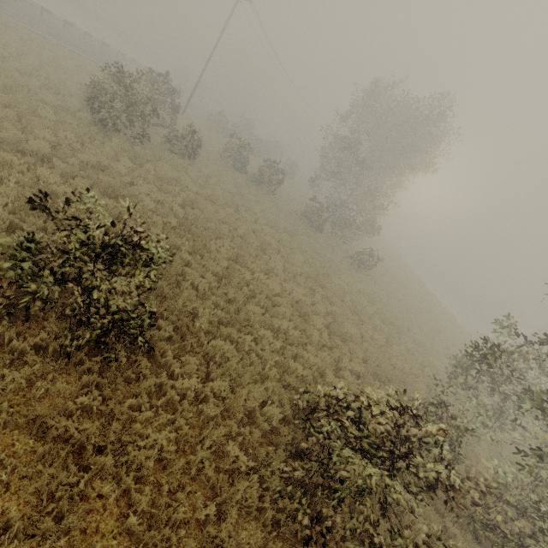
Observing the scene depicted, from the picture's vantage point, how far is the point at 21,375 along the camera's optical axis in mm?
4059

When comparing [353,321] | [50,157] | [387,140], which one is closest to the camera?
[50,157]

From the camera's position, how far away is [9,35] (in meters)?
15.8

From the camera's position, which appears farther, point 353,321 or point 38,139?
point 353,321

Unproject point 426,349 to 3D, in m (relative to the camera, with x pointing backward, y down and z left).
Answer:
(-18.00, 4.98, -10.04)

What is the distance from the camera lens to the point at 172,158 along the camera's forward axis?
1706cm

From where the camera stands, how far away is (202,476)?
4.84m

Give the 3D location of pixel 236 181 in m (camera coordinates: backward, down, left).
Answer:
(-20.72, -6.96, 2.82)

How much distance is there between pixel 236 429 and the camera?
5.86 meters

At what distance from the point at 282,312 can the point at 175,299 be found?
4098mm

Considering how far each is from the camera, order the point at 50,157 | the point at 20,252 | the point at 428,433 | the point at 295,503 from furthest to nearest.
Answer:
the point at 50,157
the point at 295,503
the point at 428,433
the point at 20,252

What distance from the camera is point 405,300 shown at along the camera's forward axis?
2434cm

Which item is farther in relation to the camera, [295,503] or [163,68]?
[163,68]

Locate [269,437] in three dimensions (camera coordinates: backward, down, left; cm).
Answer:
(-655, 390, 11)

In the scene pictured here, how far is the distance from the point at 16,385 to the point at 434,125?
28337 millimetres

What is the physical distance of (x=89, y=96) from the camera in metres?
12.9

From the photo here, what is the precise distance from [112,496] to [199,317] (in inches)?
163

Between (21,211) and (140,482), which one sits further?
(21,211)

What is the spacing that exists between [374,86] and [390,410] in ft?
85.7

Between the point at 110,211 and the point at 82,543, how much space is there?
25.9 feet

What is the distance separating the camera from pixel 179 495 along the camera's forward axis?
454 cm

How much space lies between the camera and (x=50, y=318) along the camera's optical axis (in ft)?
18.3
